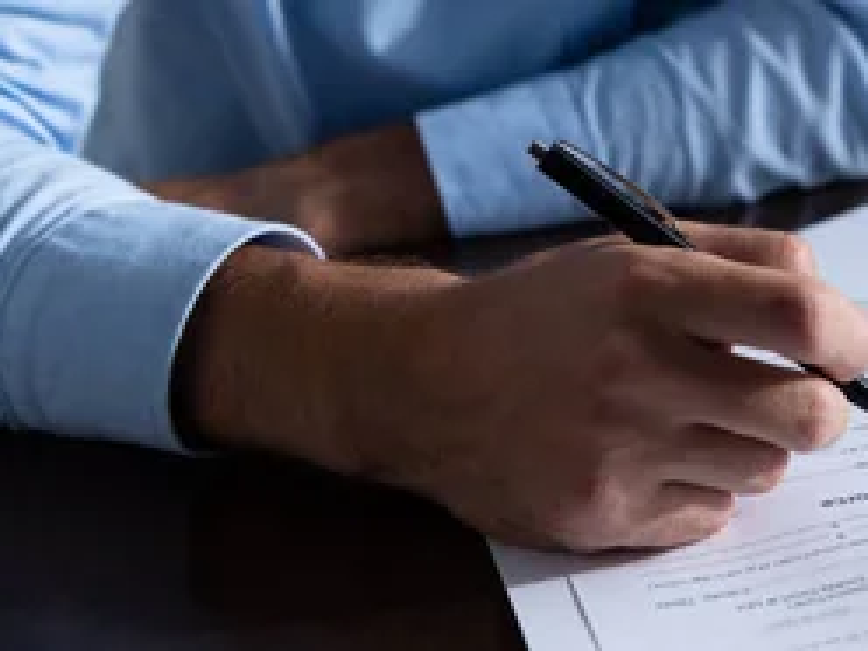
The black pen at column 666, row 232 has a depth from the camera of 896 mm.
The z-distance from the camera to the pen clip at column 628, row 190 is 906 mm.
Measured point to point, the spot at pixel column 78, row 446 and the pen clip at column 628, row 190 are 179 mm apart.
